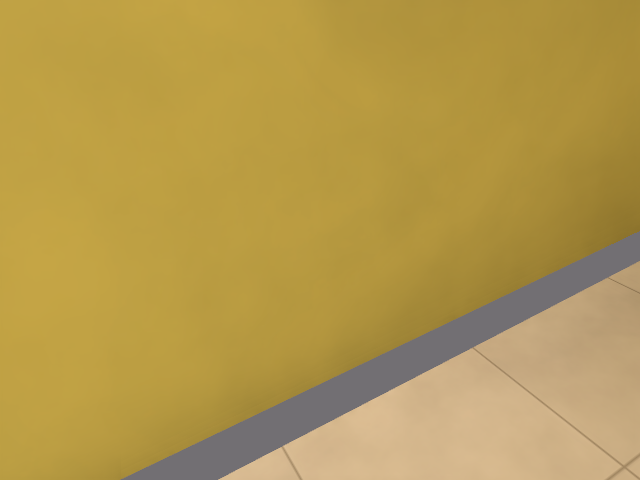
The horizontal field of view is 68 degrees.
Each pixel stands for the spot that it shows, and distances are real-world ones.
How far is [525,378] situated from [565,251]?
0.29 m

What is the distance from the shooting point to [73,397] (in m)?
0.47

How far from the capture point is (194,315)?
0.50 meters

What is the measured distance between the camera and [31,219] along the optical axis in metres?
0.39

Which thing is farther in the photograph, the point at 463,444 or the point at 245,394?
the point at 245,394

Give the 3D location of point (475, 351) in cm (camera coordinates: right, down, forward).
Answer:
(21.8, 15.7, 67.0)

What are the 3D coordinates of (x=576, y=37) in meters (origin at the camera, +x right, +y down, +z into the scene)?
(0.329, -0.259, 0.611)

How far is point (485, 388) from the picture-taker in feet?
2.01

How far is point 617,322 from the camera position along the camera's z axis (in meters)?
0.70

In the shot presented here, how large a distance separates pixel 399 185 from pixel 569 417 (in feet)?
1.12

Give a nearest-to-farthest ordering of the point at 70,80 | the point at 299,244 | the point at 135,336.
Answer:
the point at 70,80
the point at 135,336
the point at 299,244

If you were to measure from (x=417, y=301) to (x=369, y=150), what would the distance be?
250 mm

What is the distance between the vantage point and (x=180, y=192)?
0.44 m

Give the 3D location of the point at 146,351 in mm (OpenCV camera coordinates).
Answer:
(-178, 114, 489)

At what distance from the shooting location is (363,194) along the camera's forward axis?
0.55 meters

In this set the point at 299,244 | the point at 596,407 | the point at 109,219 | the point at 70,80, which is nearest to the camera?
the point at 70,80

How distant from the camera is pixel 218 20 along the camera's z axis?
39.5 centimetres

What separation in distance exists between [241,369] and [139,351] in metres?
0.12

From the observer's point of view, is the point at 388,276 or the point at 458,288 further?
the point at 458,288

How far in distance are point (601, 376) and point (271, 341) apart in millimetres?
426

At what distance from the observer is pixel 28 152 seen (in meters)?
0.37

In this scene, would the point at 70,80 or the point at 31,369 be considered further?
the point at 31,369

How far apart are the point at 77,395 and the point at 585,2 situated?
2.413 ft
